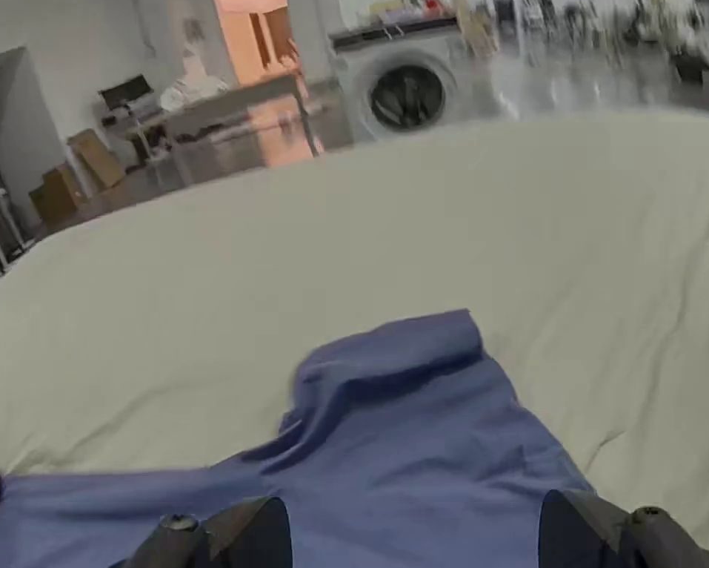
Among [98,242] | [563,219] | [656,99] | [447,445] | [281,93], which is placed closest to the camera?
[447,445]

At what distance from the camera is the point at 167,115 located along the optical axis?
1.966 metres

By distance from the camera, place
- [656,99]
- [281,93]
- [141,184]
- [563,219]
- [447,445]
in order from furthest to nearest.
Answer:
1. [141,184]
2. [656,99]
3. [281,93]
4. [563,219]
5. [447,445]

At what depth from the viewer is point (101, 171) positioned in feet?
16.253

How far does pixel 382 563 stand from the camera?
198mm

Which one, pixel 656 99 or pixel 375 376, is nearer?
pixel 375 376

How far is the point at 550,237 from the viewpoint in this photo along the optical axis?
425 mm

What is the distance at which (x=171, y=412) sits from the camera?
36.8 cm

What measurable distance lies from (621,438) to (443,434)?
4.63 inches

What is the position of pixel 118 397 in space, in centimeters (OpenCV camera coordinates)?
(-26.4, 11.7, 41.2)

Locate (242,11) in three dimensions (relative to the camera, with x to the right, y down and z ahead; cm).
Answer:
(-196.9, -442.3, 590.6)

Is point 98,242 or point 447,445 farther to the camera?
point 98,242

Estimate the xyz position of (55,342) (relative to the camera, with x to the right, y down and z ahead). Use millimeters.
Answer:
(-484, 82, 572)

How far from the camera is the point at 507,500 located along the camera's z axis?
0.203 metres

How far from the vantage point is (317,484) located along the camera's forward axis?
256 millimetres

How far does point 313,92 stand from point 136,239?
6143mm

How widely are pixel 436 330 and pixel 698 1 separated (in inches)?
194.79

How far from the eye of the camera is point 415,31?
64.48 inches

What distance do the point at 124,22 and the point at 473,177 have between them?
7180mm

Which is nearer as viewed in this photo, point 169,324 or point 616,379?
point 616,379

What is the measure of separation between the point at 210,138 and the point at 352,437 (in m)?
6.311

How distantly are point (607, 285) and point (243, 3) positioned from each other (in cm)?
745.4

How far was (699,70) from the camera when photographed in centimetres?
286.7
